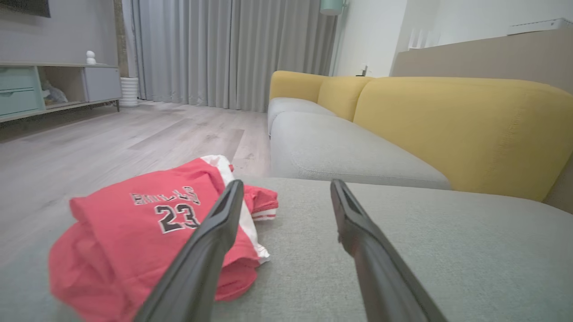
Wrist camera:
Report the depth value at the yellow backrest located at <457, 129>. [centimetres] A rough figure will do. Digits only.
76

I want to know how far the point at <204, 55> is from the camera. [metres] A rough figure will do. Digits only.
3.24

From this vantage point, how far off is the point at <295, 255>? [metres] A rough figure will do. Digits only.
0.26

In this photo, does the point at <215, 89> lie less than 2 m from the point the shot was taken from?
No

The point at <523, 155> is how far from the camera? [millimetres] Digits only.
620

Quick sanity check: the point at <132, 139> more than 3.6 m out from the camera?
No

